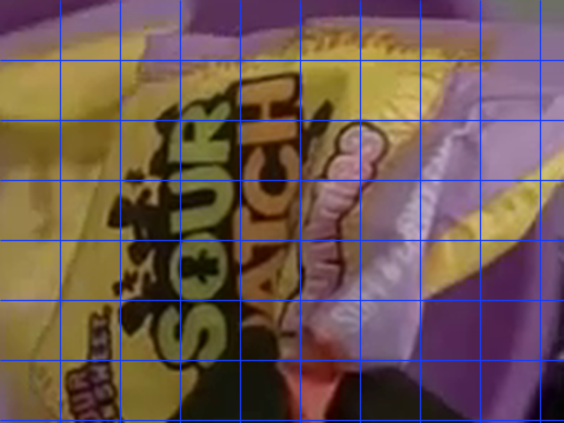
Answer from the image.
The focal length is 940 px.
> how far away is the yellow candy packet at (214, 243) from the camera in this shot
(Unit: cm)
11.6 cm.
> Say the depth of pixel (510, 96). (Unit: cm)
10.7 cm.
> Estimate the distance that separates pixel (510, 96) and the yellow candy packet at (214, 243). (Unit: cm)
3.9 cm.
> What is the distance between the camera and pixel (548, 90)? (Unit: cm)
10.8 cm.
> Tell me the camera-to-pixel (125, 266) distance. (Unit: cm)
12.3 cm.
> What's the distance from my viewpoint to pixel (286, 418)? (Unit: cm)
8.3 cm.
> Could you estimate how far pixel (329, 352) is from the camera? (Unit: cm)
9.4 cm.
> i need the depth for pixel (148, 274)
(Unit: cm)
12.1 cm.
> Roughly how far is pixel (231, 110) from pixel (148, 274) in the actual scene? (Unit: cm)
2.4 cm.
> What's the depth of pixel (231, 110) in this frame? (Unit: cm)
11.8 cm.
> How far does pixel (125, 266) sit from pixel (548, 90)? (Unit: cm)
5.7 cm.
